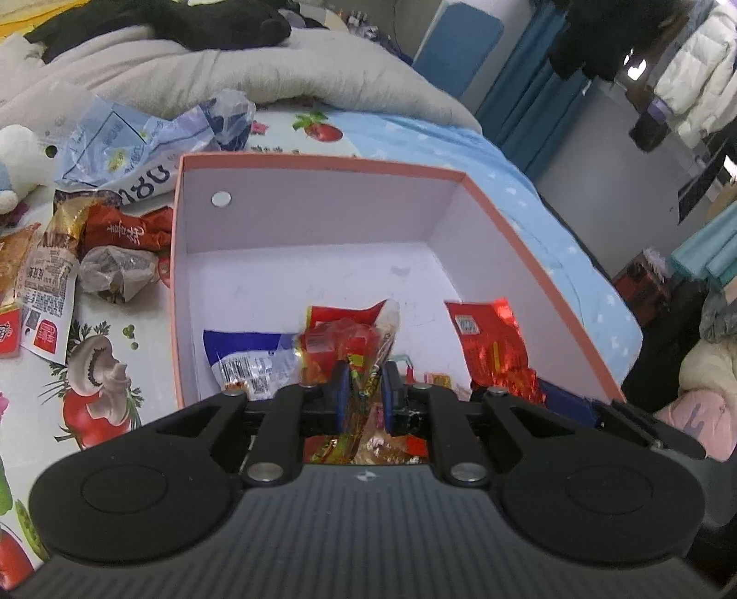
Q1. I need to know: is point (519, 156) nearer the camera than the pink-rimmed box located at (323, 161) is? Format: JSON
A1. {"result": false}

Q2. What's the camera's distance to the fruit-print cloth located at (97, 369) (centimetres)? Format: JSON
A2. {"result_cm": 22.3}

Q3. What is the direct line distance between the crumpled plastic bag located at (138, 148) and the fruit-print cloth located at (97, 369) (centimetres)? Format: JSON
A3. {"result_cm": 28.2}

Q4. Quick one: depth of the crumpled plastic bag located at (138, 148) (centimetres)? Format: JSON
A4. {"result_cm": 34.2}

